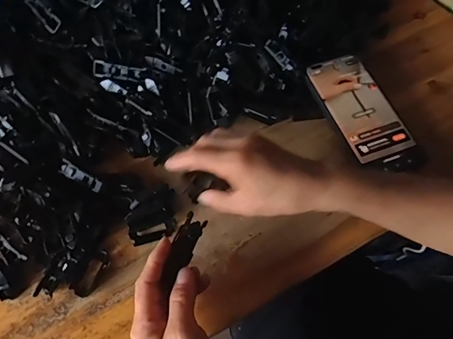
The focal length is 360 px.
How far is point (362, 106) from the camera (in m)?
0.419
